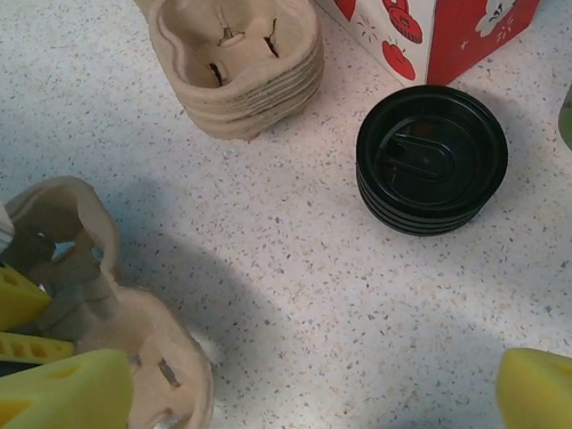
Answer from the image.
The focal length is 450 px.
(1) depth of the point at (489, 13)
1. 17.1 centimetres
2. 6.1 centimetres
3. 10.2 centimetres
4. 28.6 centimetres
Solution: 4.
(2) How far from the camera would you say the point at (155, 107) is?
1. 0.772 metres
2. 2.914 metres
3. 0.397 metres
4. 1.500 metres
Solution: 3.
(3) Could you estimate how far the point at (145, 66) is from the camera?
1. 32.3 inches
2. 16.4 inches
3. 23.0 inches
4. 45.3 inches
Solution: 2.
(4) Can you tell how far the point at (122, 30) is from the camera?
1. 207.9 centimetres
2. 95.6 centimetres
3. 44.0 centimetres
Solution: 3.
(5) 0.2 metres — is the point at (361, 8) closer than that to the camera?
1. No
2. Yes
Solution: 1.
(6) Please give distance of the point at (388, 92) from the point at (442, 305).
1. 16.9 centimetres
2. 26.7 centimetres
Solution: 1.
